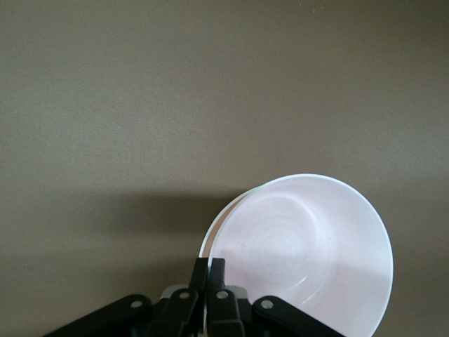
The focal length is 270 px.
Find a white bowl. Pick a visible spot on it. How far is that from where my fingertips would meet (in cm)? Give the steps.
Where the fingertips would meet: at (209, 274), depth ≈ 16.4 cm
White bowl: at (302, 239), depth ≈ 20.4 cm
Forward = object depth − fingertip depth = 20.4 − 16.4 = 4.0 cm
Right of the fingertips ≈ 6.7 cm
Down from the fingertips ≈ -1.2 cm
Total distance = √(forward² + right² + down²) = √(4.0² + 6.7² + (-1.2)²) = 7.9 cm
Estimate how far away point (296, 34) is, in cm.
23.6
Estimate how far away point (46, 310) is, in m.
0.199
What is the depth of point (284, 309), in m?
0.106
